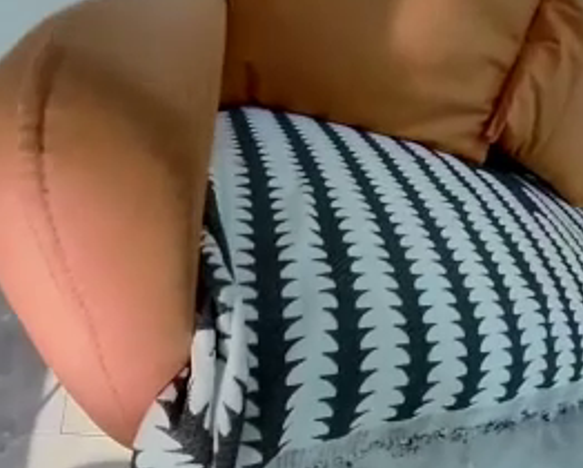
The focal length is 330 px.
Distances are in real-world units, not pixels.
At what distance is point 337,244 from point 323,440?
0.557 ft

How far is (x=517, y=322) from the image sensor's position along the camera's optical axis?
0.314 meters

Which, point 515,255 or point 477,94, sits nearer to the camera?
point 515,255

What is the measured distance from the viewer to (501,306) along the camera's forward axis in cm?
32.0

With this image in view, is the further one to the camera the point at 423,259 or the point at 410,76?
the point at 410,76

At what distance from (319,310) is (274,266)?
51 millimetres

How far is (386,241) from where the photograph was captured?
330 millimetres

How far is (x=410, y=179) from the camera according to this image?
17.78 inches

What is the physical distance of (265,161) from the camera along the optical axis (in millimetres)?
382

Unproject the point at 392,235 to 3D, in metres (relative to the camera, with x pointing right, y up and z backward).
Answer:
(0.102, 0.001, -0.341)

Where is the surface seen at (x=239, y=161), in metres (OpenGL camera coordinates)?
(-0.056, 0.079, -0.372)

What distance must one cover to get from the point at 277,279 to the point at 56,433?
1.515ft

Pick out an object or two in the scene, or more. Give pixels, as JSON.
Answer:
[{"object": "padded armrest", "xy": [92, 210]}]

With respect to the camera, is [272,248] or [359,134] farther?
[359,134]

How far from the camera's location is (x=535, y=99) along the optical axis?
53.0cm

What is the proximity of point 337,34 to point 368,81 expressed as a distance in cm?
8.2

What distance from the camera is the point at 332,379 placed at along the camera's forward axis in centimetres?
22.9

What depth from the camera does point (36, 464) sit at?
34.6cm
